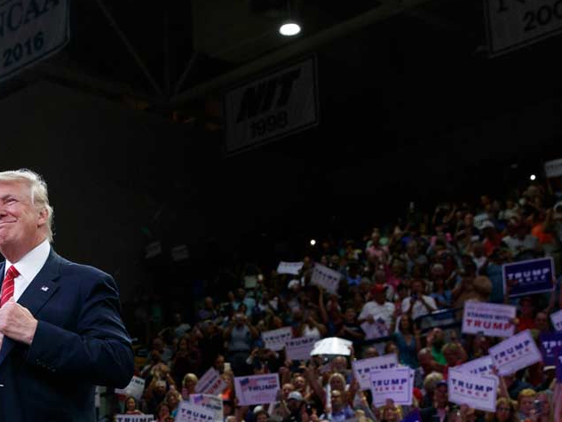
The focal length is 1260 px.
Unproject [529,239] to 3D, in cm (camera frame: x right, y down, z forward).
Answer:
(272, 32, 1406)

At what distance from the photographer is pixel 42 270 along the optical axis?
2.94 metres

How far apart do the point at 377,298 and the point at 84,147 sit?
28.1ft

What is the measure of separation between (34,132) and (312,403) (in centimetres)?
1066

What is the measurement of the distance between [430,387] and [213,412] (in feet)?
7.20

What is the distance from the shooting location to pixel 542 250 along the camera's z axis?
1402 centimetres

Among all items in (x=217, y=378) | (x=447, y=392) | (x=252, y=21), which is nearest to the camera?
(x=447, y=392)

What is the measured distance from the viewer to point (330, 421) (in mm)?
11290

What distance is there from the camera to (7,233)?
9.56 feet

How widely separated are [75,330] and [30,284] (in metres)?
0.16

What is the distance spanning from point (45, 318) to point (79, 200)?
18912 mm

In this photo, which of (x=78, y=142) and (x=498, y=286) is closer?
(x=498, y=286)

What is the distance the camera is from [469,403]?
32.6ft

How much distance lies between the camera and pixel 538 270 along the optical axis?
12.8 m

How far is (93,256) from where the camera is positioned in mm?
21473

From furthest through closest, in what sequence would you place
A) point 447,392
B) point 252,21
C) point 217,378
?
point 252,21, point 217,378, point 447,392

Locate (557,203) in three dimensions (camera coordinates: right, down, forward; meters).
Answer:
(3.21, -0.07, 14.98)

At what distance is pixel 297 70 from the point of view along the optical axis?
58.6 ft

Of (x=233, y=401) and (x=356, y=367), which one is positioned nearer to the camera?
(x=356, y=367)

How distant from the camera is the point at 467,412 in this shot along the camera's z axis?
33.0ft

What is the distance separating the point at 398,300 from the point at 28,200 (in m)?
11.8

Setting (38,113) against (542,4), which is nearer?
(542,4)

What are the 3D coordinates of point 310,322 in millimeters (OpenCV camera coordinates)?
(343, 1304, 14793)
